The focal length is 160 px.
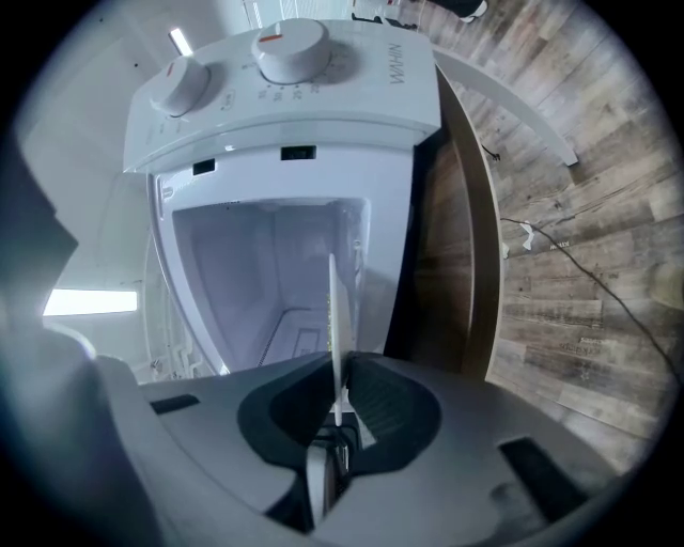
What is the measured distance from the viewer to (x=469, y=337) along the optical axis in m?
0.073

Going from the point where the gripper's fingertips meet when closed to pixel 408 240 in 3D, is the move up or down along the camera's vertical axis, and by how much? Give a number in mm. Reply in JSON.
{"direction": "up", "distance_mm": 80}

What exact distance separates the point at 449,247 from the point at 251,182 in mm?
145

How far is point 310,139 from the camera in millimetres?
88

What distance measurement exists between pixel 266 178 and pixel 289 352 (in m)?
0.344

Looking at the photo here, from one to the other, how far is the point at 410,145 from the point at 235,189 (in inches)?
5.14

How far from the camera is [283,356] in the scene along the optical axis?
310 mm

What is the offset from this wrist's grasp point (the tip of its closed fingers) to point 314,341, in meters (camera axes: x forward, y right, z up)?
(0.268, -0.064, -0.120)

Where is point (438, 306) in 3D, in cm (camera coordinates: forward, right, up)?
(10.4, 6.8, -2.5)

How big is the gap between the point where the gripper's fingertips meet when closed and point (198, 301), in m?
0.156

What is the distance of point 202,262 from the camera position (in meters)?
0.145

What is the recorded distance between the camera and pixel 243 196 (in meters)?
0.103

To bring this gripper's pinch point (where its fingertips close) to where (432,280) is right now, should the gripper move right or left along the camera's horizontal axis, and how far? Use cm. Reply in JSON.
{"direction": "right", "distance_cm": 7.5}

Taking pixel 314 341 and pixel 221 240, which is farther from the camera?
pixel 314 341

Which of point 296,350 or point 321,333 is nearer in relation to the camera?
point 296,350

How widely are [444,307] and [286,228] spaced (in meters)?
0.353

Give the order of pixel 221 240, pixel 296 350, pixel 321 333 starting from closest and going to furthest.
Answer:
1. pixel 221 240
2. pixel 296 350
3. pixel 321 333

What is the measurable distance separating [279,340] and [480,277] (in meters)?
0.381

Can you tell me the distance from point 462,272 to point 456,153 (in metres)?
0.076

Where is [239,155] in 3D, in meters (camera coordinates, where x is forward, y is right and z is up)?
(0.091, -0.075, 0.084)

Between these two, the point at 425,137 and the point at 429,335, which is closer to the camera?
the point at 425,137

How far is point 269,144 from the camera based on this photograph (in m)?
0.089

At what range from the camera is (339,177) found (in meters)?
0.102

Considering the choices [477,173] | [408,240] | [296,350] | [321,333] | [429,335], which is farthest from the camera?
[321,333]

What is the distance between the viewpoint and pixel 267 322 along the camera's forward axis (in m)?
0.336

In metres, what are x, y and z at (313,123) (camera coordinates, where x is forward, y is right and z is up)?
(0.072, -0.017, 0.084)

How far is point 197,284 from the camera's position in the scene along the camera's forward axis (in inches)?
5.42
